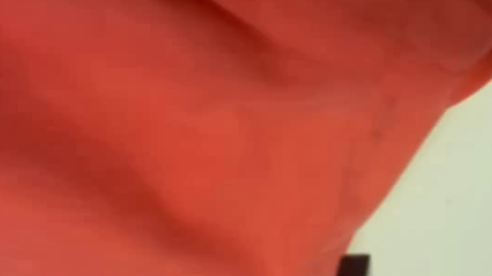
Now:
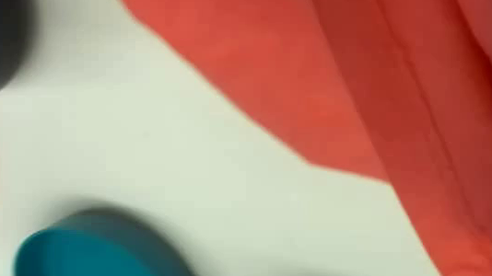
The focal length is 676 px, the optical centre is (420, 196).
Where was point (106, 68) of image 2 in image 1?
out of view
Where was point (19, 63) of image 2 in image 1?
out of view
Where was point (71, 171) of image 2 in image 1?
out of view
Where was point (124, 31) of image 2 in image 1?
out of view
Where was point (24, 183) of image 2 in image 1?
out of view
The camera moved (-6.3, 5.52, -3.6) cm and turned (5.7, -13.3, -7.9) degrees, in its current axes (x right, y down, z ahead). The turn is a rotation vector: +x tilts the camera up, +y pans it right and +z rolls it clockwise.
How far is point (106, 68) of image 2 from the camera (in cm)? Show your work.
Match in image 1: out of view, so can't triangulate
Depth by eye ≈ 34.8 cm
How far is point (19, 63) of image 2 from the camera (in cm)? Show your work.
Match in image 1: out of view, so can't triangulate
Depth by eye ≈ 34.4 cm
